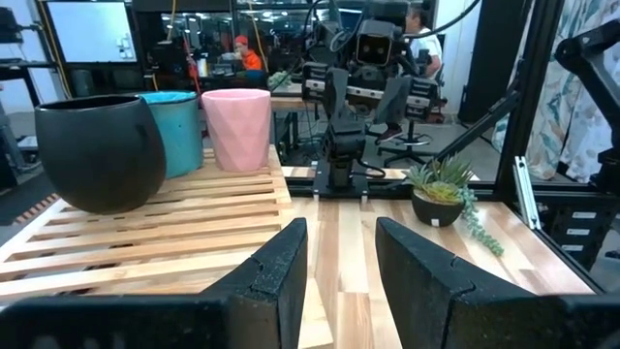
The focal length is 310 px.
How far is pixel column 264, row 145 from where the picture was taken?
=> approximately 43.3 cm
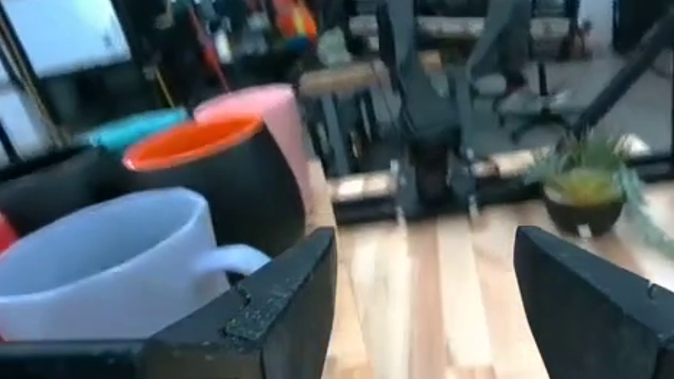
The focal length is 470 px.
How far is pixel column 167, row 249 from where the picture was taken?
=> approximately 18.9 cm
